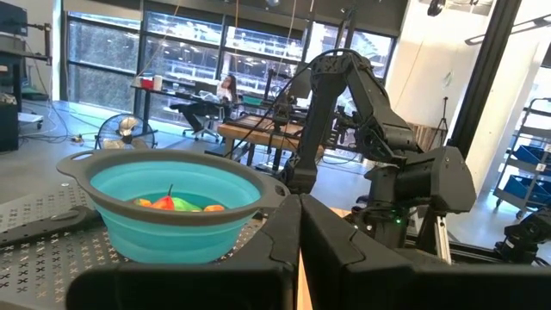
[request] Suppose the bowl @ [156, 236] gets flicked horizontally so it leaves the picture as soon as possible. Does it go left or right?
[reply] Left.
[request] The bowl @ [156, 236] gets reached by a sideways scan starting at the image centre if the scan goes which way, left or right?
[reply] Left.
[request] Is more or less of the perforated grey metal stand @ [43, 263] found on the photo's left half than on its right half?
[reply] More.
